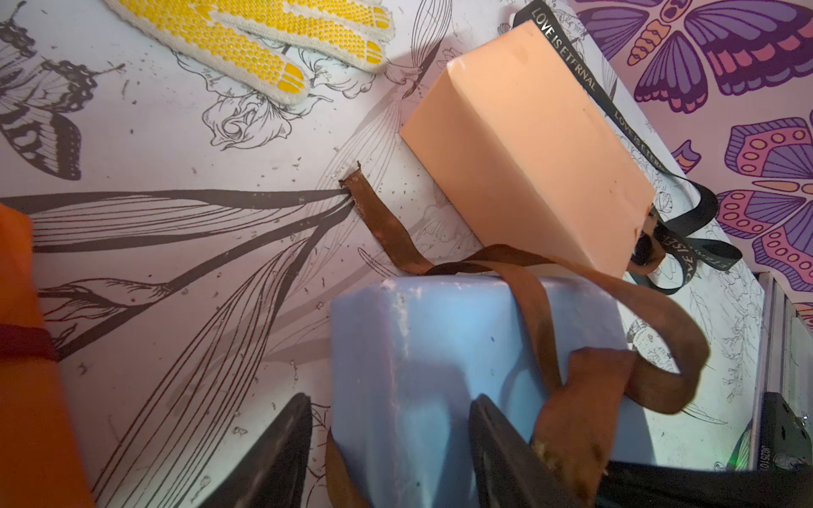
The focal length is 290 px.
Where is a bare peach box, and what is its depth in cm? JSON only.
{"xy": [509, 134], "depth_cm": 17.3}
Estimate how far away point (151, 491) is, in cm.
11.7
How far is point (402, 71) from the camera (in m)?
0.241
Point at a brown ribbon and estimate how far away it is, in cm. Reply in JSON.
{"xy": [574, 429], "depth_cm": 8.9}
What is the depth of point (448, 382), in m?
0.096
